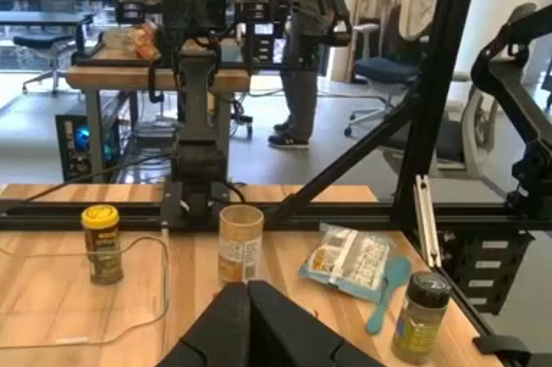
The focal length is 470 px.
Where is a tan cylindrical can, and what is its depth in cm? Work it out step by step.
Location: (239, 218)
Endpoints: (220, 243), (260, 245)
Apparent span = √((260 - 220)² + (245 - 243)²) = 40 px
Real span ≈ 5.4 cm
Distance from the camera = focal length · real span / apparent span = 470 · 5.4 / 40 = 63.5 cm
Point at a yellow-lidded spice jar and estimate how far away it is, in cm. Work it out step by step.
Location: (101, 215)
Endpoints: (99, 204), (103, 283)
Apparent span = √((103 - 99)² + (283 - 204)²) = 79 px
Real span ≈ 11.6 cm
Distance from the camera = focal length · real span / apparent span = 470 · 11.6 / 79 = 69.0 cm
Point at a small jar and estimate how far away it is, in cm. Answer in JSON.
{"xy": [428, 285], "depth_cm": 50.8}
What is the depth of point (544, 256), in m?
2.20
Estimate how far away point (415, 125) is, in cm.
72.6
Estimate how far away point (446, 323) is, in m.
0.61
